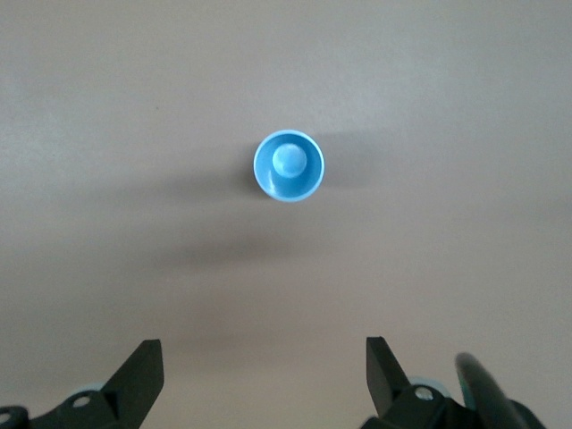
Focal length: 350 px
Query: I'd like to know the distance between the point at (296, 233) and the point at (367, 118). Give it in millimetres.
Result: Roughly 192 mm.
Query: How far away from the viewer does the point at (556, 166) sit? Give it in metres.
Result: Roughly 0.483 m.
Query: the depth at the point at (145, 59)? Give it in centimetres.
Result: Roughly 46.6 cm.
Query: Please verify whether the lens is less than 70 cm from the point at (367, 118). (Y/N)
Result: Y.
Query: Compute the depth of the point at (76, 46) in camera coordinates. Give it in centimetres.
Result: Roughly 46.4 cm.
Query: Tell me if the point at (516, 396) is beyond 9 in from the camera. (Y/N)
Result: Y.
